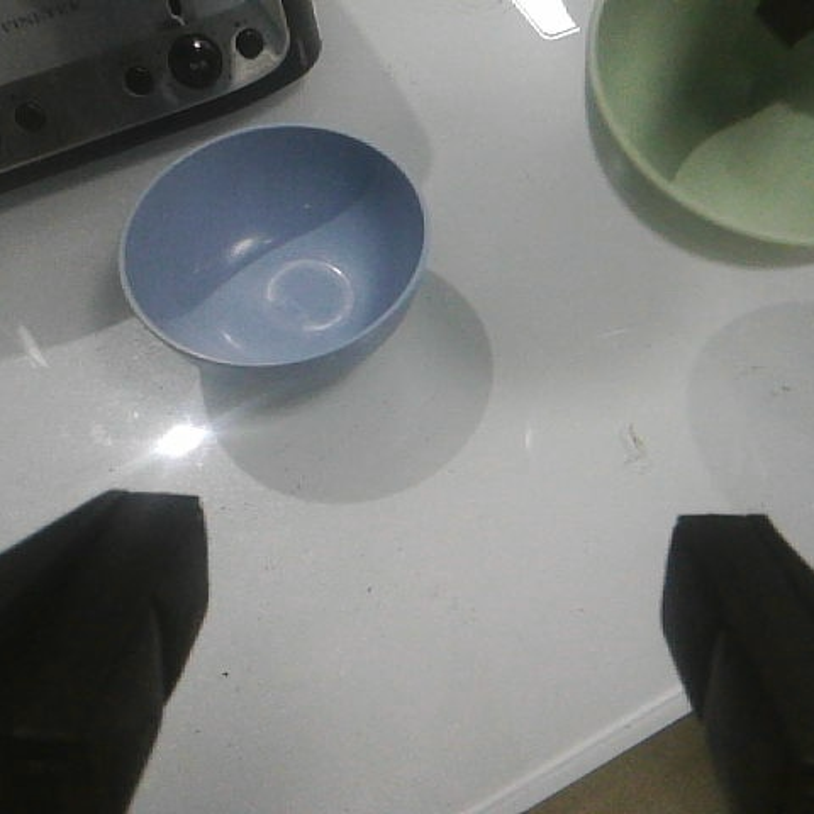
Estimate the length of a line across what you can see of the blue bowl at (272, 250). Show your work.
Actual span ≈ 13.2 cm
Edge pixels: (121, 246), (424, 246)
Span in the image = 424 - 121 = 303 px
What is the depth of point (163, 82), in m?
0.433
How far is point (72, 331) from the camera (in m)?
0.410
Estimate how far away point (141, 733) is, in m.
0.087
